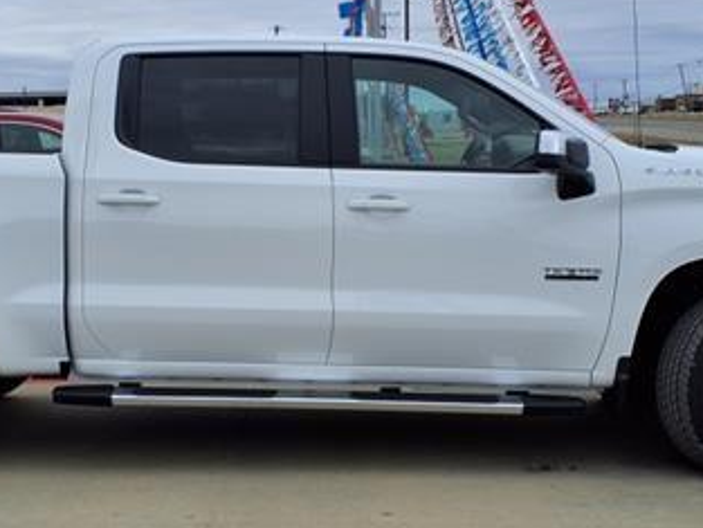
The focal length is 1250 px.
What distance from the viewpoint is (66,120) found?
589cm

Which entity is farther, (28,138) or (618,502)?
(28,138)

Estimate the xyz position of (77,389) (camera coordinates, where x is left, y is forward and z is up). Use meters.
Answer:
(1.29, 5.81, -0.59)

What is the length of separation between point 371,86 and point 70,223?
1.55m

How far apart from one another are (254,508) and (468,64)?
7.47ft

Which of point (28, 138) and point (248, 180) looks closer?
point (248, 180)

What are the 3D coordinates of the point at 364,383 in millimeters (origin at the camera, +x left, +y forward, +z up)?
(-61, 5862, -555)

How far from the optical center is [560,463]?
20.6 feet

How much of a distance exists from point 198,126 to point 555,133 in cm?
163

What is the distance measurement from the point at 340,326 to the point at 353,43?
53.0 inches

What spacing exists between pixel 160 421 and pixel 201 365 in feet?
4.68

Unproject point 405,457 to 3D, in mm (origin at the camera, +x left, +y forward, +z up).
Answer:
(-270, 6364, -975)

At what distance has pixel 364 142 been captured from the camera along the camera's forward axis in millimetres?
5817

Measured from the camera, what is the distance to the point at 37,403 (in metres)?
7.62

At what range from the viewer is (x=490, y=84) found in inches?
233

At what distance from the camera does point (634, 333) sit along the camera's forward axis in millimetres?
5858

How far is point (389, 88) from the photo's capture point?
5981 mm

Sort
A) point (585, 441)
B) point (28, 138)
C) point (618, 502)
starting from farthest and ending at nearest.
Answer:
point (28, 138) → point (585, 441) → point (618, 502)

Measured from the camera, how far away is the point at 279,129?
584 centimetres

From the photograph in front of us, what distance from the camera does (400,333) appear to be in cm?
578

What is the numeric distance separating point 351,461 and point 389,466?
20cm

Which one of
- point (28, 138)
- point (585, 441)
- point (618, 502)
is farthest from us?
point (28, 138)
